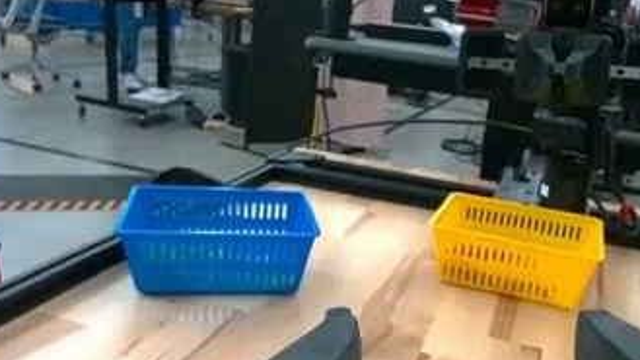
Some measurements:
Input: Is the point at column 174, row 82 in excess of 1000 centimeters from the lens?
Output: No.
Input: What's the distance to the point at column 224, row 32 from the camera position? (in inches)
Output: About 190.0 inches.
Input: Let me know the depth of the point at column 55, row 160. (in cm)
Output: About 368.4 centimeters.
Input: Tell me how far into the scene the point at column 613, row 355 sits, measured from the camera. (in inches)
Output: About 3.2 inches.
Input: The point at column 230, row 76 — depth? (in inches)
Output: About 182.1 inches.
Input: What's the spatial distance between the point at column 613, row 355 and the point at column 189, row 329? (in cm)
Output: About 40.8 centimeters.
